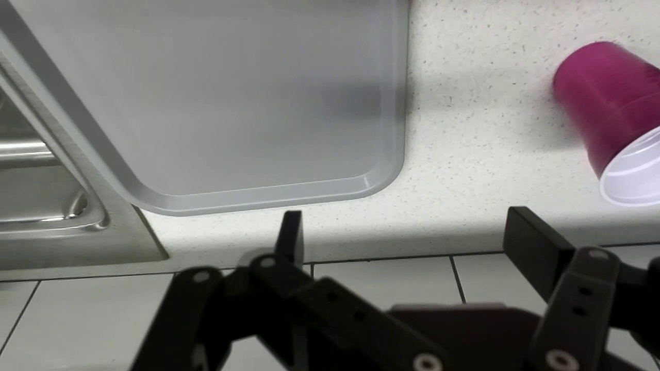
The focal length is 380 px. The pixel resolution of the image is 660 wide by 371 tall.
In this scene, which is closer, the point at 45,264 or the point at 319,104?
the point at 319,104

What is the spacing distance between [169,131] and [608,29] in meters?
0.393

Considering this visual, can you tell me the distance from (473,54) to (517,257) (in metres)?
0.222

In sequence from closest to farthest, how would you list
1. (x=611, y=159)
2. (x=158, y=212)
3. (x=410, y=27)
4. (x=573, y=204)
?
1. (x=611, y=159)
2. (x=410, y=27)
3. (x=158, y=212)
4. (x=573, y=204)

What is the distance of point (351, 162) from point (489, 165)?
0.154m

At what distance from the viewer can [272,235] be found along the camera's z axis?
497mm

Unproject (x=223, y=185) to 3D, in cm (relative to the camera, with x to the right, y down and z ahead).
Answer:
(-12.3, 0.5, 42.0)

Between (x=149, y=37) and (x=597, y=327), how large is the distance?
0.327m

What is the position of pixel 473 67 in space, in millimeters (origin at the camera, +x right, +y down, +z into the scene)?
(122, -99, 328)

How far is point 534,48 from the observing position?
31.7 cm

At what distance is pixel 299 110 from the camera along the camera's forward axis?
1.149 ft

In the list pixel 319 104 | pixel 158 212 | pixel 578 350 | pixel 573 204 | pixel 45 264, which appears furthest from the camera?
pixel 45 264

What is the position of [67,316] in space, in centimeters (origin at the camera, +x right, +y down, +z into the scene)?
(-36.8, 18.8, 52.1)

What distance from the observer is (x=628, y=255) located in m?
0.534

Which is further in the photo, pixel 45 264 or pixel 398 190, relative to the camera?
pixel 45 264

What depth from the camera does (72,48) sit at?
0.299 m

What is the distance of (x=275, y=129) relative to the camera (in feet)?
1.199

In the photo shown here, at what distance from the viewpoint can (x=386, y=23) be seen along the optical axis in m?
0.288

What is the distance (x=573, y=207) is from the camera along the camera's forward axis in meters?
0.480

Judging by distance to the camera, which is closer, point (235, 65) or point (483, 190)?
point (235, 65)

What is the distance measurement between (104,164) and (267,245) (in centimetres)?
22.2

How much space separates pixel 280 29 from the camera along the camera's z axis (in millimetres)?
294

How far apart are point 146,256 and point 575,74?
0.537 m
